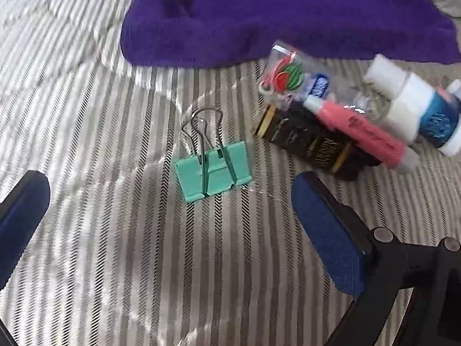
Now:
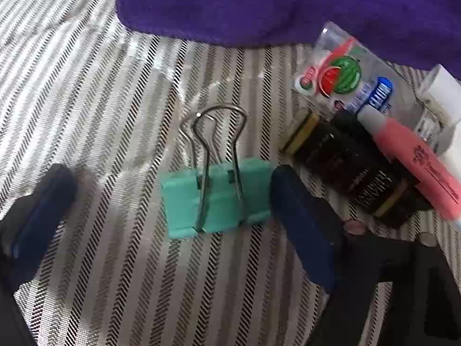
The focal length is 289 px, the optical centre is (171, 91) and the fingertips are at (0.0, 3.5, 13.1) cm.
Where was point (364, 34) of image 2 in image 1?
[309, 42]
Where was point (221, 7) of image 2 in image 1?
[199, 42]
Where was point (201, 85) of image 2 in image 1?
[192, 99]
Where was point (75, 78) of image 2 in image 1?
[101, 106]
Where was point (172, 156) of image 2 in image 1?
[179, 149]
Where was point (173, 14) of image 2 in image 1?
[164, 51]
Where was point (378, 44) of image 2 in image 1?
[322, 47]
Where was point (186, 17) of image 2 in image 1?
[174, 52]
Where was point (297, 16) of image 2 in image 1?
[252, 41]
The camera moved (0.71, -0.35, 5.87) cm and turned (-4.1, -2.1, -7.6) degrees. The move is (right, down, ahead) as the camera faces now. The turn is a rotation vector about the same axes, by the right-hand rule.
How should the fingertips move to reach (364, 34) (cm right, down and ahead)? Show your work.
Same point in image 1: (309, 42)
Lens distortion: too large to triangulate
Estimated depth ≈ 13.7 cm
Right of the camera ≈ 11.1 cm
Down from the camera ≈ -3.3 cm
From the fingertips = (right, down, depth) - fingertips = (11.1, -3.3, 13.7) - (0.0, 3.5, 13.1) = (11.1, -6.8, 0.6) cm
Would closing now pinch that exact spot? no
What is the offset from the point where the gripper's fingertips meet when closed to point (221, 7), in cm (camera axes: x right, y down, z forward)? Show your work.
Same point in image 1: (199, 42)
Lens distortion: too large to triangulate
Estimated depth ≈ 13.9 cm
Right of the camera ≈ 2.5 cm
Down from the camera ≈ -4.2 cm
From the fingertips = (right, down, depth) - fingertips = (2.5, -4.2, 13.9) - (0.0, 3.5, 13.1) = (2.5, -7.7, 0.8) cm
Would closing now pinch that exact spot? no
